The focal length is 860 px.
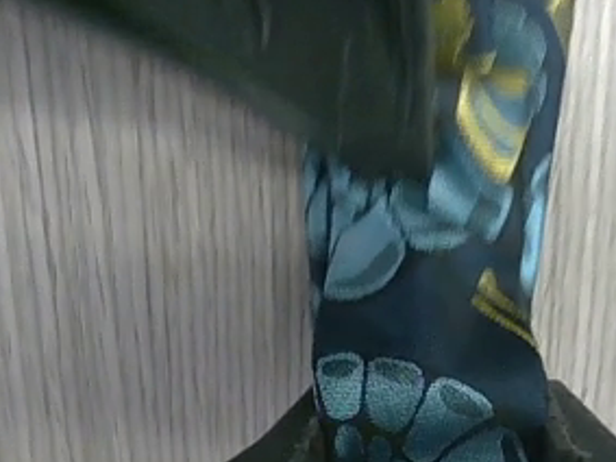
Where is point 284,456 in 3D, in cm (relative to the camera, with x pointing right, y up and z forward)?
(-0.3, -2.8, 10.6)

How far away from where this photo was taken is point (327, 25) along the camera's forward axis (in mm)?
116

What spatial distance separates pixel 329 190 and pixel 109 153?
43 mm

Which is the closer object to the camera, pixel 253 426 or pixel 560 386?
pixel 560 386

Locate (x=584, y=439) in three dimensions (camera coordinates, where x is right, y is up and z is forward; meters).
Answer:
(0.036, -0.027, 0.106)

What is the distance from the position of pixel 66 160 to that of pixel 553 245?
0.294ft

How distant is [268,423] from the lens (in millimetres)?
171

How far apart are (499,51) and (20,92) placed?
8.3 cm

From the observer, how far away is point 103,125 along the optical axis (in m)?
0.16

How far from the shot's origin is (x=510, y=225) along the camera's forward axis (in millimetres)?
138

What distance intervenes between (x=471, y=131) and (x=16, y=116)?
8.0 cm

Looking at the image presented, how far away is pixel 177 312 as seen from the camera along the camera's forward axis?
0.17 m

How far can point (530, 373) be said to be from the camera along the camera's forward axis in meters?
0.13

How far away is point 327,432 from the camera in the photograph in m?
0.12

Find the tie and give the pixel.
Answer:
[497,131]

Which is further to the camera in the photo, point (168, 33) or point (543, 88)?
point (543, 88)

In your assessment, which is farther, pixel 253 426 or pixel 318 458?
pixel 253 426

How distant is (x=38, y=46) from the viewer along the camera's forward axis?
15.8 cm
